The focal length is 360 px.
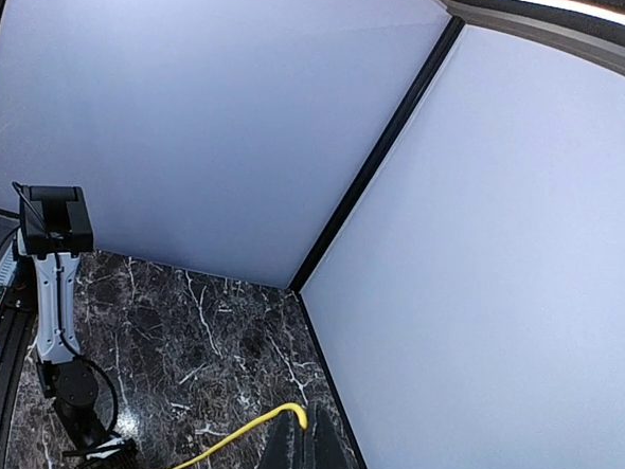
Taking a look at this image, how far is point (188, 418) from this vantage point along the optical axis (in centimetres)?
60.6

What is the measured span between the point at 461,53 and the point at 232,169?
25.96 inches

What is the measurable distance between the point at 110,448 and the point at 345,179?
86.0 centimetres

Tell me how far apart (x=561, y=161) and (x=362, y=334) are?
59.6 centimetres

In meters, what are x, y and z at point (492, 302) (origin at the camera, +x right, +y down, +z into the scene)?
(0.326, 0.121, 0.597)

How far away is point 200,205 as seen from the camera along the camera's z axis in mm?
917

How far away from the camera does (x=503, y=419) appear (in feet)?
1.65

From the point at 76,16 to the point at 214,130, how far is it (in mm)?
421

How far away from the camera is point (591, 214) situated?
1.531 ft

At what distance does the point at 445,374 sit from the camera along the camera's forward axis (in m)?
0.64

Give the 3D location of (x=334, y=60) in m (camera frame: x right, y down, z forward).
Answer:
(0.053, -0.412, 0.796)

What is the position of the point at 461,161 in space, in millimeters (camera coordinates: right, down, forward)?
(325, -159, 738)

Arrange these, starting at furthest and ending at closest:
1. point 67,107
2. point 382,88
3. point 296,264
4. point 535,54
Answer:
point 296,264 > point 382,88 > point 67,107 > point 535,54

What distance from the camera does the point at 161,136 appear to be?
2.536 feet

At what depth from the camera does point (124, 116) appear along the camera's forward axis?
0.71 meters

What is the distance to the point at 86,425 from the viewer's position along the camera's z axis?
0.38 m

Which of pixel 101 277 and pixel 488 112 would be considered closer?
pixel 488 112

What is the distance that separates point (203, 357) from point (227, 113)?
55.7 cm

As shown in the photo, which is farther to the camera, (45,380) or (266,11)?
(266,11)

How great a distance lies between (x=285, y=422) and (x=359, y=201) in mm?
966

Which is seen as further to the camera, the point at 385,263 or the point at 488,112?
the point at 385,263

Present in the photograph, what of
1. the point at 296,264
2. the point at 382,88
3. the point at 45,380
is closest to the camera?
the point at 45,380

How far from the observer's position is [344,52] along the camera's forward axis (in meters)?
0.79
